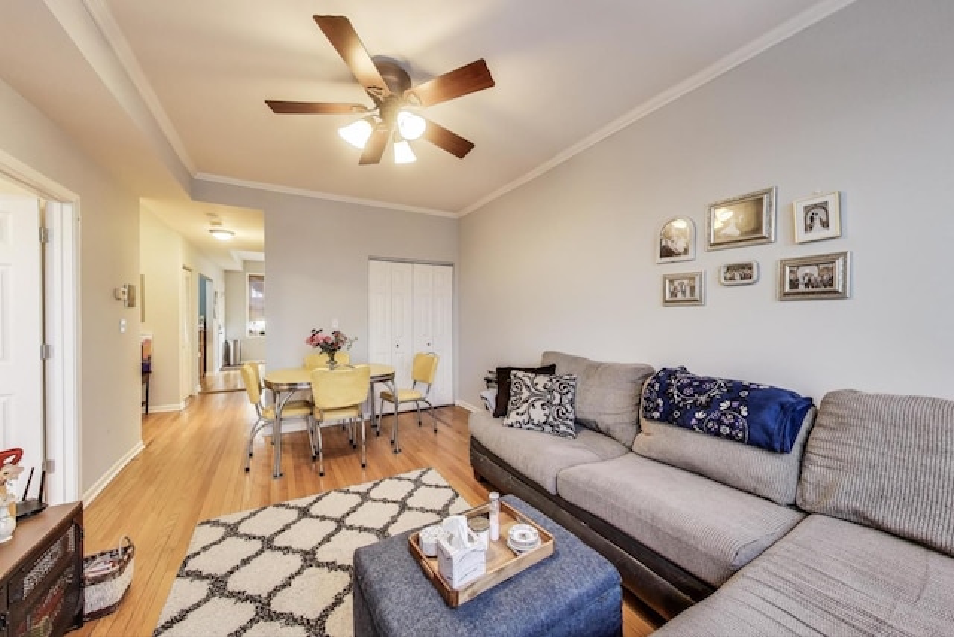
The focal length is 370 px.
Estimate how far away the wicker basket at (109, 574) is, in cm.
158.6
